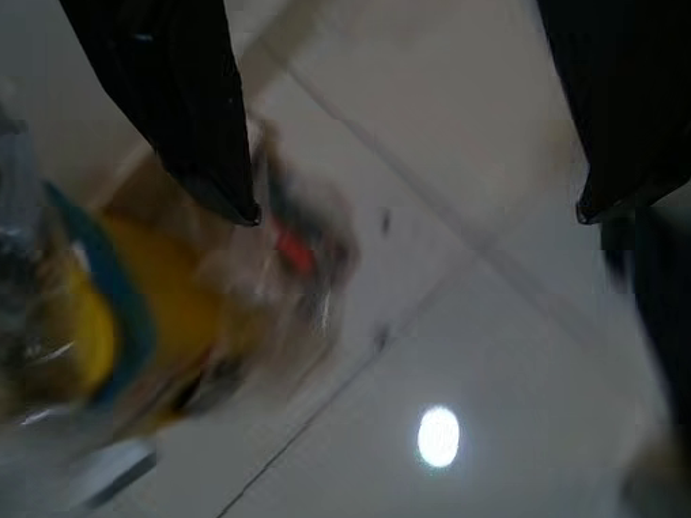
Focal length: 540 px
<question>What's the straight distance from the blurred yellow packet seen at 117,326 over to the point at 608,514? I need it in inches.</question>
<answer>The distance from the blurred yellow packet seen at 117,326 to the point at 608,514 is 20.9 inches.</answer>
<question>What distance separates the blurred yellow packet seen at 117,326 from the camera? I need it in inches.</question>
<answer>The camera is separated from the blurred yellow packet seen at 117,326 by 16.8 inches.</answer>
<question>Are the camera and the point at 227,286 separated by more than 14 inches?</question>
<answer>yep</answer>
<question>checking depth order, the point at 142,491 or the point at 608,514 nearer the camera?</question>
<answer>Checking the point at 142,491 against the point at 608,514, the one with less depth is the point at 608,514.</answer>
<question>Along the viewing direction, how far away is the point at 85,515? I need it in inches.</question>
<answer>In camera coordinates, the point at 85,515 has a depth of 30.8 inches.</answer>
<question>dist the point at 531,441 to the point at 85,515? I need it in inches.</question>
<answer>Measured in 3D, the distance from the point at 531,441 to the point at 85,515 is 25.4 inches.</answer>
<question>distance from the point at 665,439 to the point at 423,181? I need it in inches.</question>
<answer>Taking depth into account, the point at 665,439 and the point at 423,181 are 15.5 inches apart.</answer>
